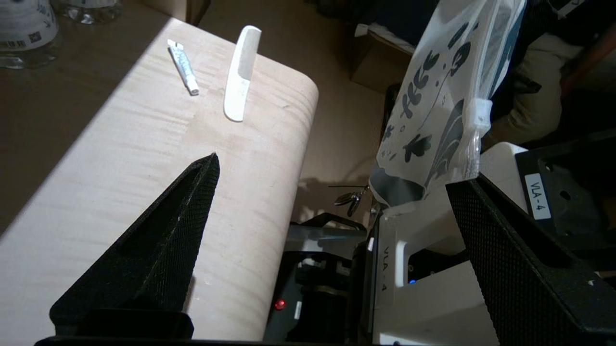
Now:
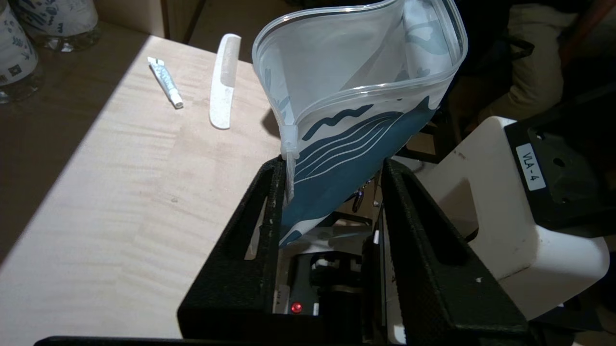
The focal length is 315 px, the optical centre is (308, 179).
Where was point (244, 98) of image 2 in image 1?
[259, 93]
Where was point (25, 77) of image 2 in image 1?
[44, 45]
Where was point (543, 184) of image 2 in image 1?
[548, 215]
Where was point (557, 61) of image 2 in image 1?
[558, 91]
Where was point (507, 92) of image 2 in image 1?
[507, 114]
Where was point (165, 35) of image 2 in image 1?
[186, 19]
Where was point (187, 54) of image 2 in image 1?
[207, 41]
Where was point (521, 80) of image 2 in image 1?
[522, 105]
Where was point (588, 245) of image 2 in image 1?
hidden
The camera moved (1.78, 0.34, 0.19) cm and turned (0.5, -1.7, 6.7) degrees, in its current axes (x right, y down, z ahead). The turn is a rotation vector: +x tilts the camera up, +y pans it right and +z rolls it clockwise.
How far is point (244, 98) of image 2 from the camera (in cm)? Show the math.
Same point in image 1: (259, 93)
Lens distortion: small
With the camera's turn undone = (259, 93) rotated by (-0.5, 1.7, -6.7) degrees = (259, 102)
Shift in x = 259 - 244 = 15 px
Pixels from centre = 259 - 308 = -49 px
Depth = (focal length * move right - pixels from centre * move ahead) / shift = (315 * 1.78 - (-49) * 0.19) / 15 = (560.7 - (-9.31)) / 15 = 570.01 / 15 = 38.0 cm
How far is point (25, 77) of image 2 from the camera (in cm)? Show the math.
Same point in image 1: (44, 45)
Lens distortion: small
With the camera's turn undone = (44, 45) rotated by (-0.5, 1.7, -6.7) degrees = (47, 82)
Shift in x = 47 - 25 = 22 px
Pixels from centre = 47 - 308 = -261 px
Depth = (focal length * move right - pixels from centre * move ahead) / shift = (315 * 1.78 - (-261) * 0.19) / 22 = (560.7 - (-49.59)) / 22 = 610.29 / 22 = 27.7 cm
